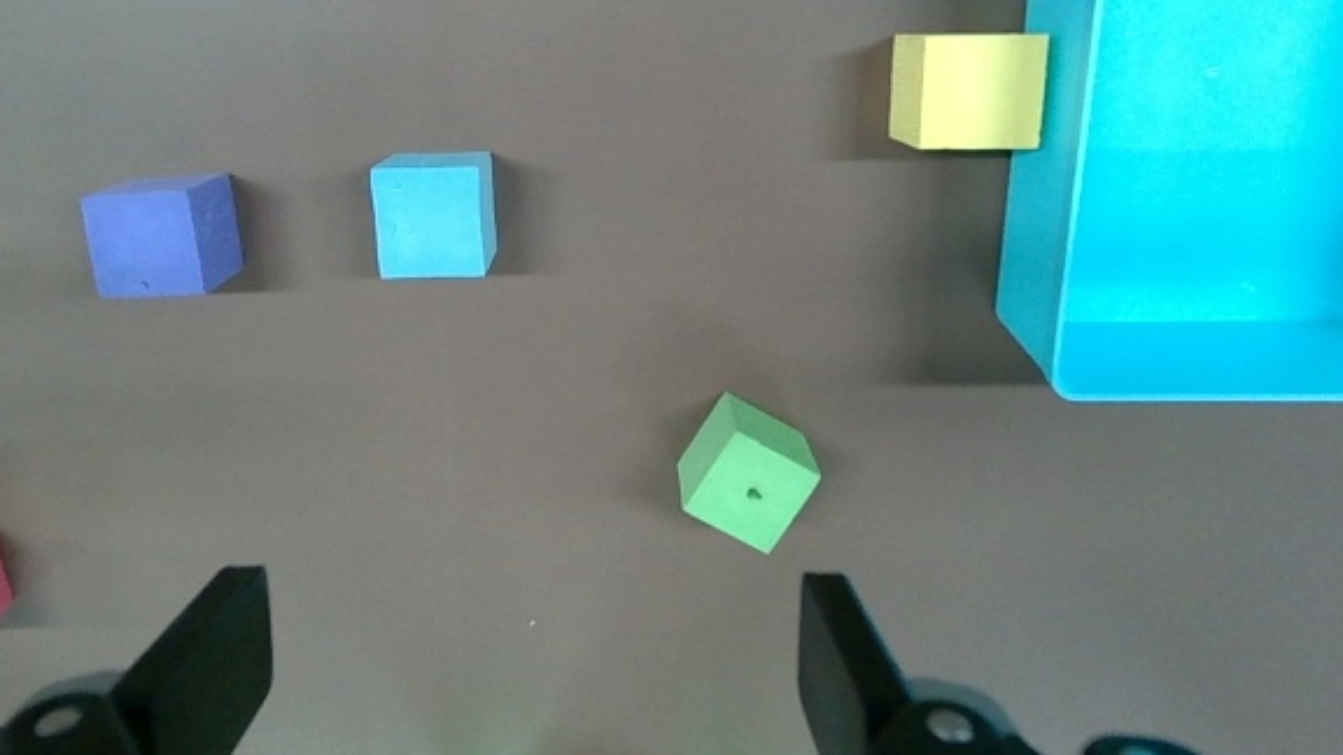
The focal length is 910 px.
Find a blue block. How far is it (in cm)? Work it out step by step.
Location: (164, 236)
Edges: (157, 180), (168, 294)
Size in pixels = sqrt((168 - 157)**2 + (294 - 180)**2) = 115 px
Actual size ~ 6.4 cm
Distance = focal length * actual size / size in pixels = 910 * 6.4 / 115 = 50.6 cm
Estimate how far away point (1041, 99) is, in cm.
47.3
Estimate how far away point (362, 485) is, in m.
0.602
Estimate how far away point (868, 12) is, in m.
0.518
